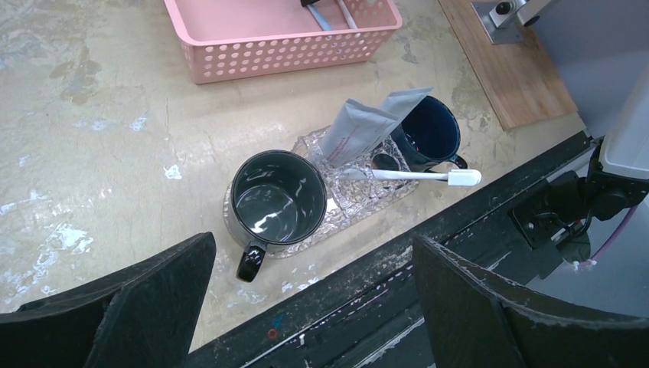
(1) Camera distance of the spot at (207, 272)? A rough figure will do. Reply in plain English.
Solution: I'd estimate 14 cm.
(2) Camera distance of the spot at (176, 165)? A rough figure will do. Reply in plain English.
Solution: I'd estimate 37 cm.
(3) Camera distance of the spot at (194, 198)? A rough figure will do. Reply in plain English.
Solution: I'd estimate 36 cm.
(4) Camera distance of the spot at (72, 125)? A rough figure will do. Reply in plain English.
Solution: I'd estimate 34 cm.
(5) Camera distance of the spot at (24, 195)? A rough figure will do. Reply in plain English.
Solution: I'd estimate 31 cm.
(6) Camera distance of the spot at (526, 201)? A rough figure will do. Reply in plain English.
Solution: I'd estimate 54 cm.
